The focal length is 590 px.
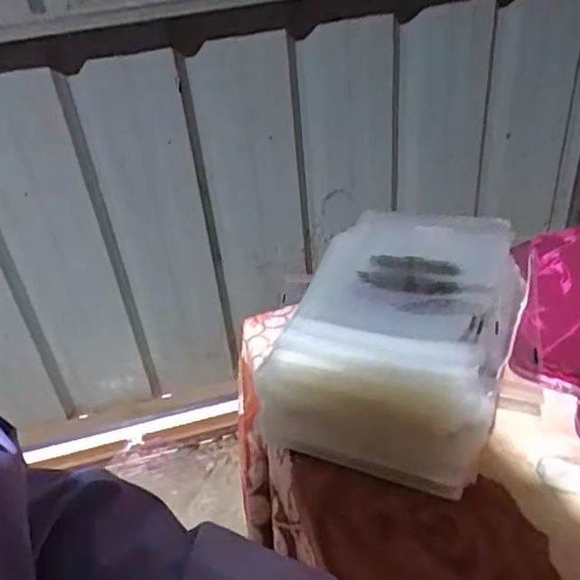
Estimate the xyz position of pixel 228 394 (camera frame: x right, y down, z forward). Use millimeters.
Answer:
(-158, 266, 1511)

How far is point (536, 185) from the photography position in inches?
67.45

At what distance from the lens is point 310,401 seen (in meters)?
0.397

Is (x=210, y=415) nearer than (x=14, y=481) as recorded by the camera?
No

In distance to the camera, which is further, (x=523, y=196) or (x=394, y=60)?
(x=523, y=196)

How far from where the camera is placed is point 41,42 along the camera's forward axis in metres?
0.935

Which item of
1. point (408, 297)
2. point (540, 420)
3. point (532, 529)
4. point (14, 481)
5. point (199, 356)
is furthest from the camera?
point (199, 356)

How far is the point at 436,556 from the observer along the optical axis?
32.5cm

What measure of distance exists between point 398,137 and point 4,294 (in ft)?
3.833

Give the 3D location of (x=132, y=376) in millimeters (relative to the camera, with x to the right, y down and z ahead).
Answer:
(-379, 207, 1424)

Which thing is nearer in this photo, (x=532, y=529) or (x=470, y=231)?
(x=532, y=529)

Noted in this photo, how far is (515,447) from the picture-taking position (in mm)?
380

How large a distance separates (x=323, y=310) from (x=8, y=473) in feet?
0.813

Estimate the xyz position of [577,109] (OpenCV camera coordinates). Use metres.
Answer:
(0.770, -0.482, 1.585)

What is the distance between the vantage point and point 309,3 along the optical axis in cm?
119.2

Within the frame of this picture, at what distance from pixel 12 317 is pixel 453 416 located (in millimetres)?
954

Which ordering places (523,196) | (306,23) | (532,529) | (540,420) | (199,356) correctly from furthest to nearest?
(523,196) → (199,356) → (306,23) → (540,420) → (532,529)

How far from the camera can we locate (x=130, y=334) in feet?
4.326

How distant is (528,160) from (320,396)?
1508 mm

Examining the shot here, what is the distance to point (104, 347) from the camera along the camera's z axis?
133.4 cm

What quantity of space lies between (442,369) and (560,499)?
0.099 m

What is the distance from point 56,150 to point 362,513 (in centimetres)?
73.3

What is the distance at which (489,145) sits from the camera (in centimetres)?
167.3
